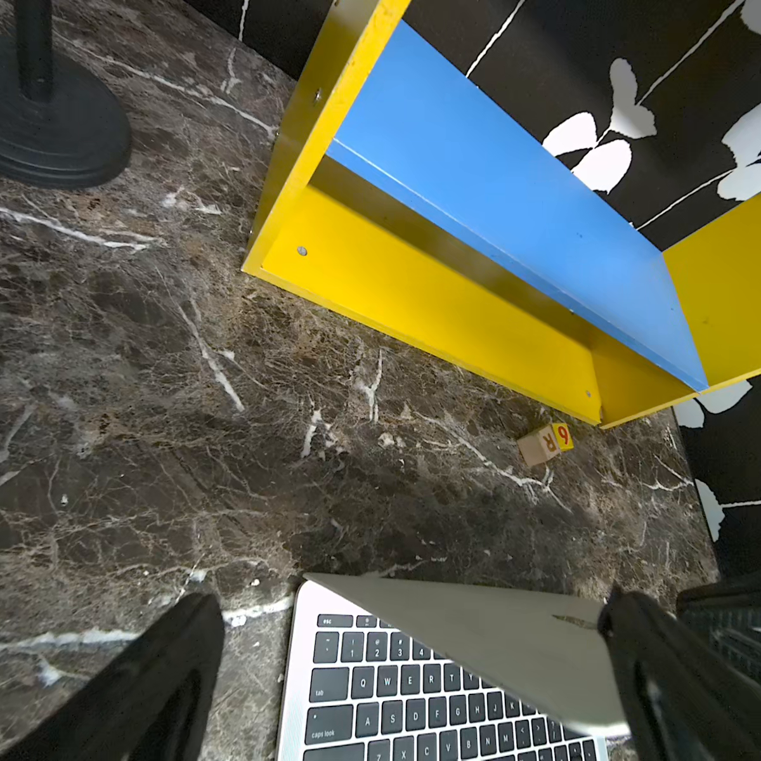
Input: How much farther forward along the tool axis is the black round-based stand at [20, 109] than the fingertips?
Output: 25.4 centimetres from the fingertips.
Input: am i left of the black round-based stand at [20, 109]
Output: No.
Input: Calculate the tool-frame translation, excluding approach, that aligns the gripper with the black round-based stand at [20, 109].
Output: The gripper should go 25.3 centimetres to the left and 10.4 centimetres up.
